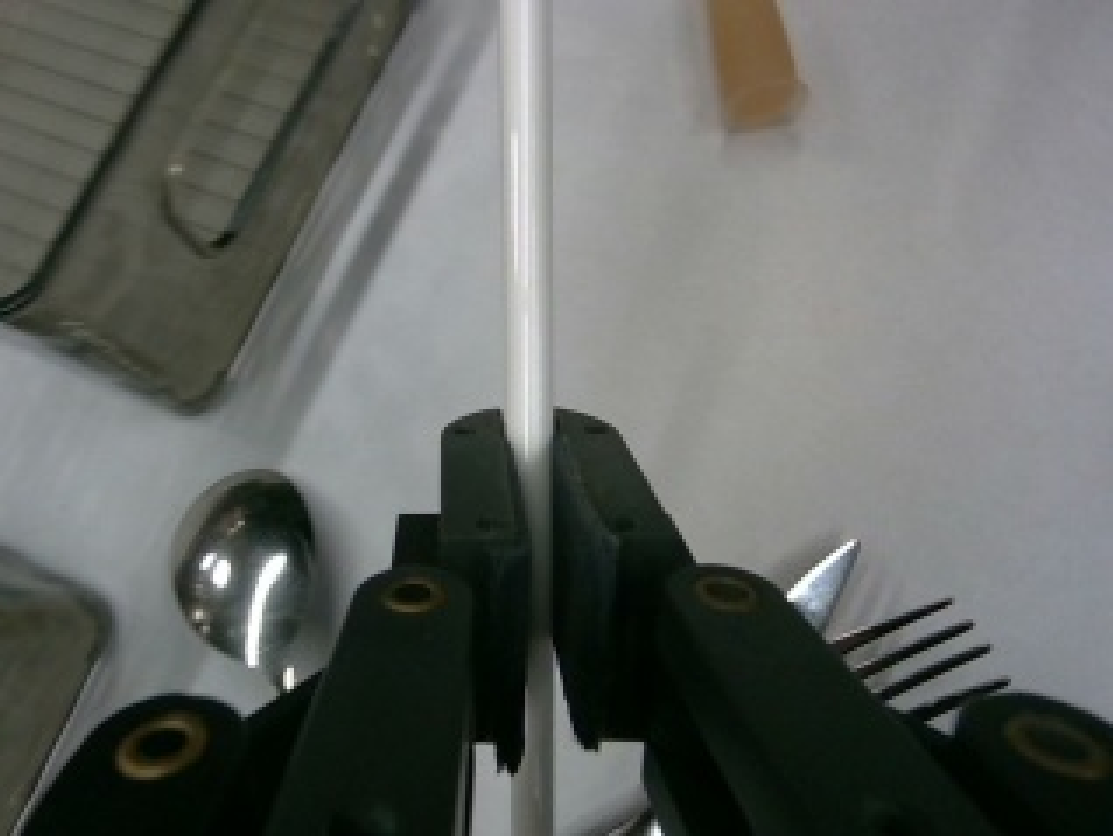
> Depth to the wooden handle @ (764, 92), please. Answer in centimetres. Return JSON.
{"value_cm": 19.0}
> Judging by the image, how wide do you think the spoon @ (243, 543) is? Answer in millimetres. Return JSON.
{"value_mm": 33}
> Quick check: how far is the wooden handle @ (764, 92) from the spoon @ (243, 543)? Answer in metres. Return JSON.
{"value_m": 0.172}
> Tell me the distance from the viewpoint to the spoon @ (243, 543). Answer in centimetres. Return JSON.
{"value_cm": 18.7}
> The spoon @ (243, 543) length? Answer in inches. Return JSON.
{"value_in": 1.8}
